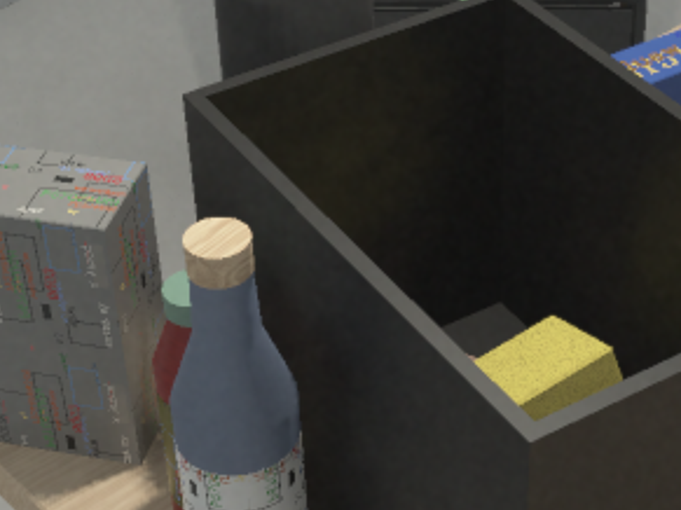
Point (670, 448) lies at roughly seventy-three centimetres from the camera.
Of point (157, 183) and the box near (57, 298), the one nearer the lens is the box near (57, 298).
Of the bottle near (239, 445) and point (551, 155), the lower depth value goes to the bottle near (239, 445).
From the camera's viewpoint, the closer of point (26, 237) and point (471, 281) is point (26, 237).
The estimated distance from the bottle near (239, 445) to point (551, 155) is twenty-seven centimetres.
